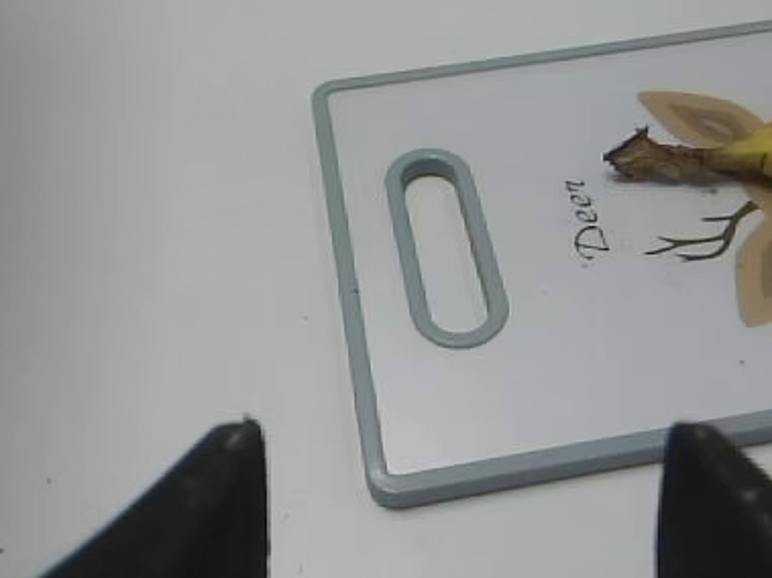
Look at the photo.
### Are the jaws located left of the board seen at (593, 342) in this frame?
a) No
b) Yes
b

### Is advancing the gripper 100 mm enough to take its fingertips past the board seen at (593, 342)?
a) No
b) Yes
a

